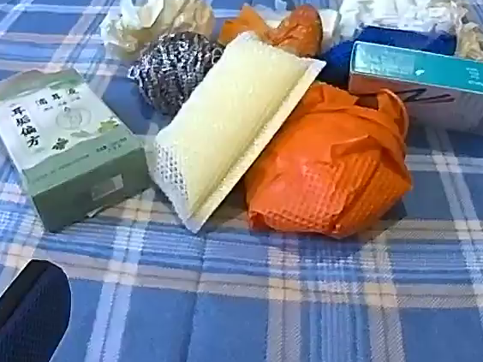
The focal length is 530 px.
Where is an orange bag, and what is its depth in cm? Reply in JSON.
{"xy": [334, 169], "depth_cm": 21.2}
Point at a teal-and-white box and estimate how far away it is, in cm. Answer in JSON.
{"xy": [448, 92], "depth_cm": 26.0}
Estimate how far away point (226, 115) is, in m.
0.23
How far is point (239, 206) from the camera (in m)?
0.24
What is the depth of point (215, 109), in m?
0.23
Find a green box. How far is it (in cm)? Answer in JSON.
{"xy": [77, 158], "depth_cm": 21.8}
